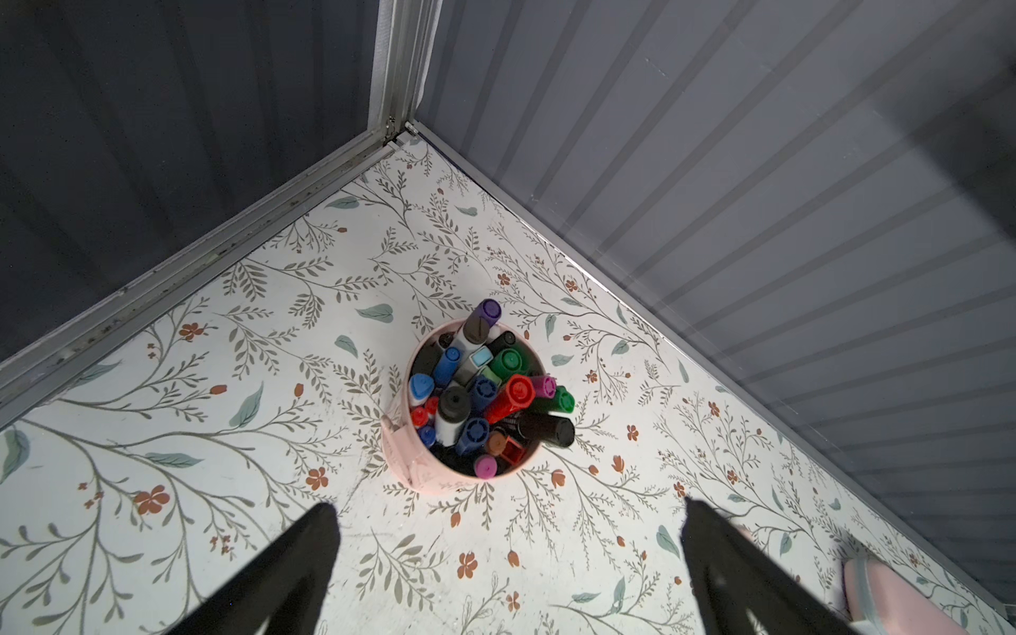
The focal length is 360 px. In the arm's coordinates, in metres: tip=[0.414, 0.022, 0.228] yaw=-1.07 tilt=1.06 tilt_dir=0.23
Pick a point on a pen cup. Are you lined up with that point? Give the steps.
Pen cup: at (442, 477)
Spot straight below the gripper: (384, 533)
Error right in the image ≈ 0.015 m
Error up in the image ≈ 0.025 m
Image right, in the arm's axes = (cos(yaw), sin(yaw)) = (cos(-1.07), sin(-1.07)) = (0.480, -0.877)
Image up, in the arm's axes = (-sin(yaw), cos(yaw)) = (0.877, 0.480)
Move = error right · image right + error up · image up = 0.015 · (0.480, -0.877) + 0.025 · (0.877, 0.480) = (0.029, -0.001) m
Goal = tip + move = (0.414, 0.022) + (0.029, -0.001) = (0.443, 0.021) m
Length of the move = √(0.029² + (-0.001)²) = 0.029 m
Lined up (within 0.02 m)? 0.029 ≥ 0.02, so no
